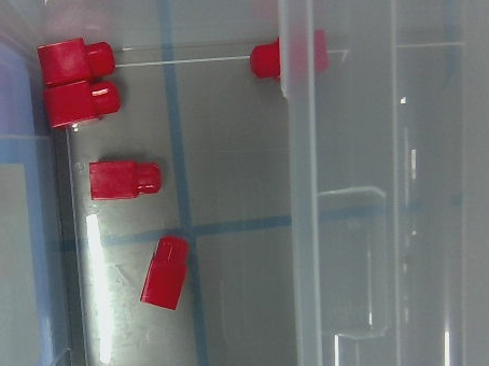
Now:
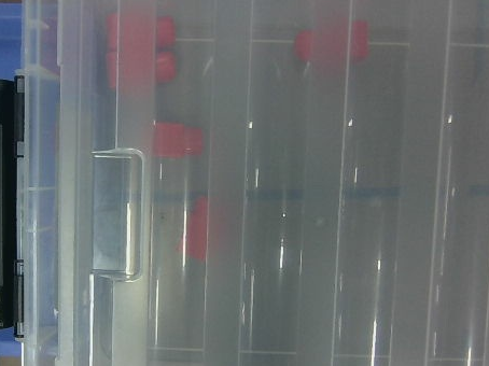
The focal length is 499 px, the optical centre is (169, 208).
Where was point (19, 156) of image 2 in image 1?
out of view
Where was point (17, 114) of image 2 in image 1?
out of view
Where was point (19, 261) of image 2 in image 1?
out of view
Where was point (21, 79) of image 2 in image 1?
out of view
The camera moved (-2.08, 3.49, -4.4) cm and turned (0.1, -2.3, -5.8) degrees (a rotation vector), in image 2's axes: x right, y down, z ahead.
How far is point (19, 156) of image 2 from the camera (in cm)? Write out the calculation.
In image 1: out of view, so can't triangulate
Depth by eye ≈ 32.4 cm
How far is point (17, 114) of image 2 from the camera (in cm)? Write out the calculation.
In image 1: out of view, so can't triangulate
Depth by eye ≈ 32.3 cm
